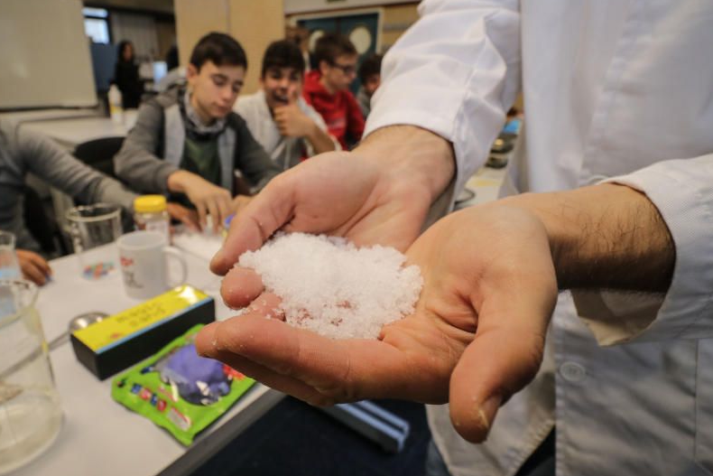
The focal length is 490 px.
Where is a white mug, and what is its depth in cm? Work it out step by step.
Pixel: (147, 264)
Opposite edges: (134, 232), (160, 293)
Size in the image = √((160 - 134)² + (293 - 232)²) = 66 px
Real size ≈ 8.0 cm
Depth = focal length · real size / size in the image = 490 · 8.0 / 66 = 59.4 cm
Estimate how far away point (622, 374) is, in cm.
44.3
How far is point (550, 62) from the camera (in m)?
0.49
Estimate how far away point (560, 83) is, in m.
0.49
